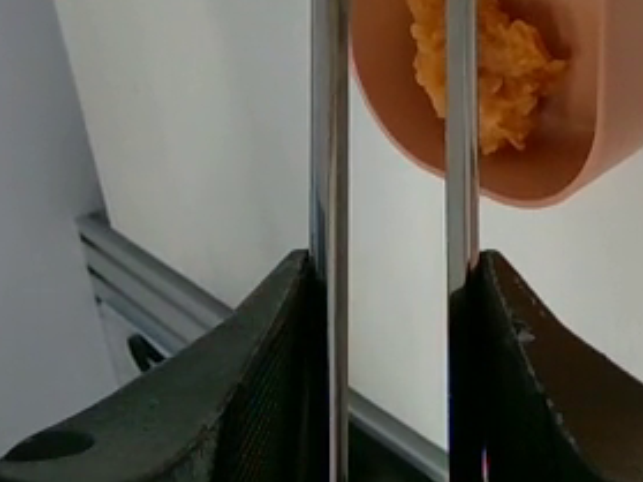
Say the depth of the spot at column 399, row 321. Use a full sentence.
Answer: Measured from the camera, the spot at column 399, row 321 is 41.8 centimeters away.
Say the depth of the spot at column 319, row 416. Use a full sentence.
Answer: Measured from the camera, the spot at column 319, row 416 is 13.4 centimeters away.
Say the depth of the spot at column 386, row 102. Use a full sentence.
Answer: Measured from the camera, the spot at column 386, row 102 is 29.4 centimeters away.
